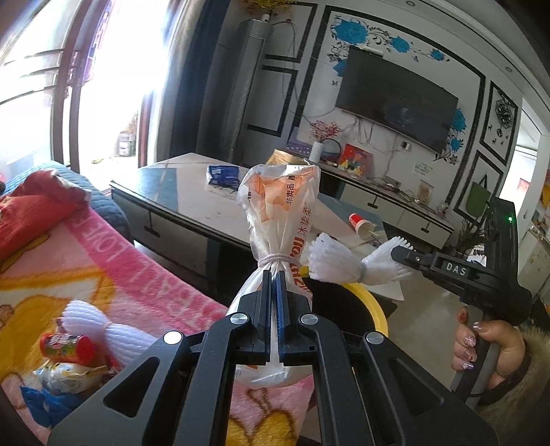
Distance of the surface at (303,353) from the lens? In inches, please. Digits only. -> 2.6
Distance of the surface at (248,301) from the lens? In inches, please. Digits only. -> 3.7
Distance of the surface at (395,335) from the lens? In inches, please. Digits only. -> 41.6
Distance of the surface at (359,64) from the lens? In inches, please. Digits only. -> 60.6
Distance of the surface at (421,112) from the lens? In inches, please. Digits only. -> 60.0
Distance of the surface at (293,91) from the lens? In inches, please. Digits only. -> 77.0
